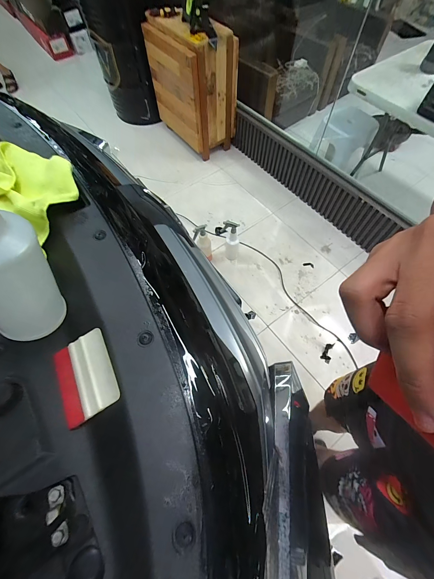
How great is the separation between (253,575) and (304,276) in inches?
58.34

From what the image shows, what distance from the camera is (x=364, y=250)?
1635 millimetres

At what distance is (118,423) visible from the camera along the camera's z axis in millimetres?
292

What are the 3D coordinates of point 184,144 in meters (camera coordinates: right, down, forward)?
(-0.279, -1.226, 2.156)

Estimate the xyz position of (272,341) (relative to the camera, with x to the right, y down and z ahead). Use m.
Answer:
(0.304, 0.284, 1.390)

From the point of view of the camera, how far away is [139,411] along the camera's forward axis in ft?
0.964

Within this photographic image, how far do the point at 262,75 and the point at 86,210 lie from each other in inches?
80.31

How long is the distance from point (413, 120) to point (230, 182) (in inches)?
44.47

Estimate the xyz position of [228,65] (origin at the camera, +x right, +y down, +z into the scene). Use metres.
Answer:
(0.072, -1.391, 1.584)

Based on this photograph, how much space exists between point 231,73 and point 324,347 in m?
1.800

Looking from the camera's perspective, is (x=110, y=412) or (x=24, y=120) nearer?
(x=110, y=412)

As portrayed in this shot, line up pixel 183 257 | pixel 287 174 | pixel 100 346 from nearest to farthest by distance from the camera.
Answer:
1. pixel 100 346
2. pixel 183 257
3. pixel 287 174

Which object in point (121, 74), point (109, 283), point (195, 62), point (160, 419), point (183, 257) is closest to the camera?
point (160, 419)

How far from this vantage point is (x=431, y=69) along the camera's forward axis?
4.459ft

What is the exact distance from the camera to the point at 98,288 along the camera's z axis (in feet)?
1.222

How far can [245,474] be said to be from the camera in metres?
0.279

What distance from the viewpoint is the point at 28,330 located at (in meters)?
0.331

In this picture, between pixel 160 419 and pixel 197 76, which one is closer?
pixel 160 419

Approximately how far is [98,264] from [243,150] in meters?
2.040

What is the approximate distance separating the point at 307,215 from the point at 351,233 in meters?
0.323

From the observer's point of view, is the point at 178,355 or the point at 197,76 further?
the point at 197,76

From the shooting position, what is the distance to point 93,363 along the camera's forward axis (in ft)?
1.060

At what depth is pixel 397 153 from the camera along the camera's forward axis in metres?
2.056
